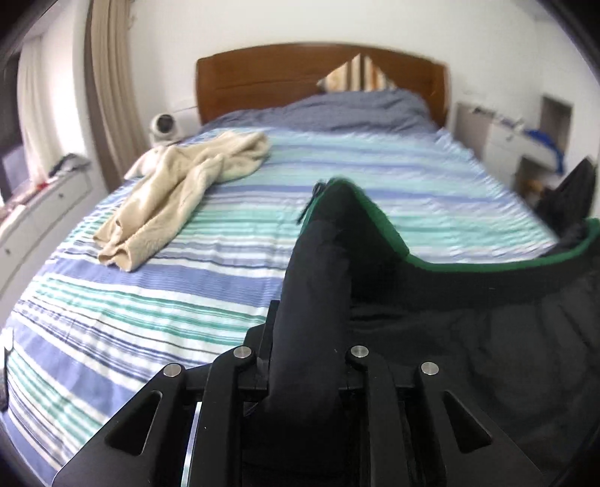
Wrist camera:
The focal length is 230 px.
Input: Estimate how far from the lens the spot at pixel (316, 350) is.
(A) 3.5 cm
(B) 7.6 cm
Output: B
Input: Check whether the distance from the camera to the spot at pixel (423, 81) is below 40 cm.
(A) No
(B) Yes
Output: A
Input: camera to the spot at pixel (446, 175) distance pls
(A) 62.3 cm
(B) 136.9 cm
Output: A
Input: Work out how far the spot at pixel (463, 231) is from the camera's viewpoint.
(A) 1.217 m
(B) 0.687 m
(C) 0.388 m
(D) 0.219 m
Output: C
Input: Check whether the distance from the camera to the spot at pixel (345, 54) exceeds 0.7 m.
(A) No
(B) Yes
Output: B
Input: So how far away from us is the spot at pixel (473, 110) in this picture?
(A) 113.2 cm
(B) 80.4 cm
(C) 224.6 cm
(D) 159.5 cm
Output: A
